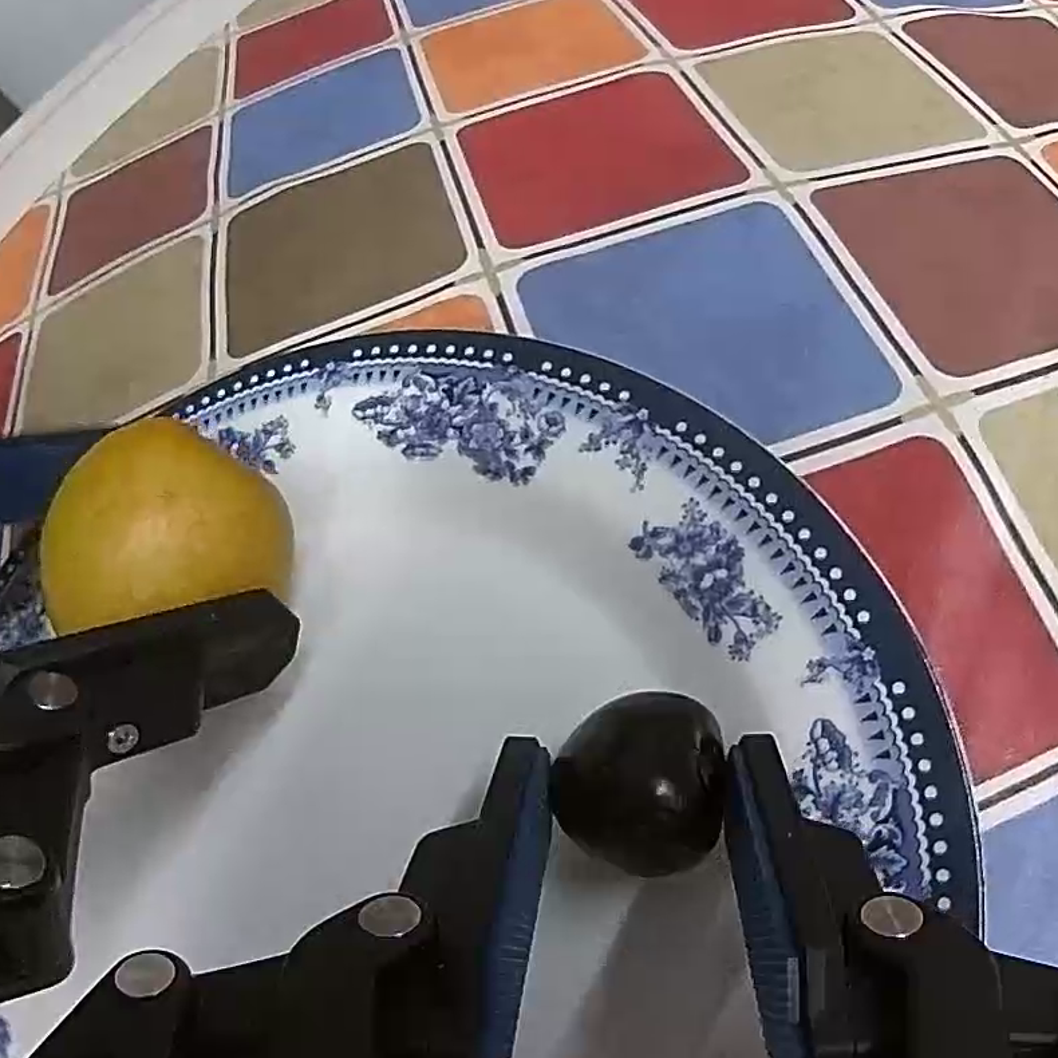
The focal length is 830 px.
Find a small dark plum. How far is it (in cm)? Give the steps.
Position in the image: (642, 782)
Edge pixels: (640, 691), (640, 876)
Size in pixels = 876 − 691 = 185 px
Actual size ≈ 2.7 cm
Distance from the camera = focal length × actual size ÷ size in pixels = 830 × 2.7 ÷ 185 = 12.1 cm
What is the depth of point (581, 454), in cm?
15.0
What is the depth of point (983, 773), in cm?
12.7
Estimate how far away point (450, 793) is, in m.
0.132
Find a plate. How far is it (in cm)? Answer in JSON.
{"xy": [489, 409], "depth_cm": 15.6}
